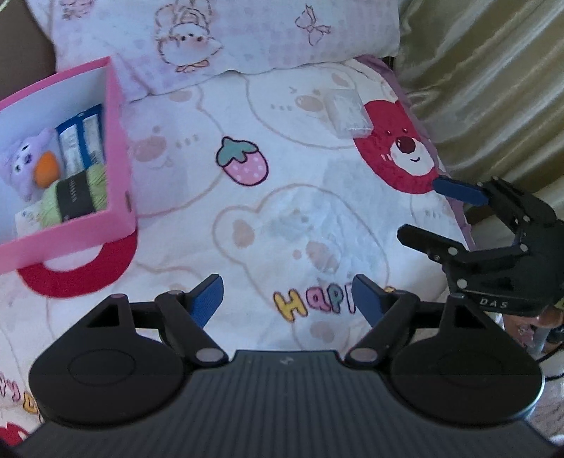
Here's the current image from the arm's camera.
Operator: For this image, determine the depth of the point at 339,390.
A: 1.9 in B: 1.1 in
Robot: A: 1.9 in
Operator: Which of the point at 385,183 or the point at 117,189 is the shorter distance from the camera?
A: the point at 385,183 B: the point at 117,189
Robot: B: the point at 117,189
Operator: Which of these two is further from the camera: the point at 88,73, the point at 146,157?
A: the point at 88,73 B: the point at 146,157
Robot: B: the point at 146,157
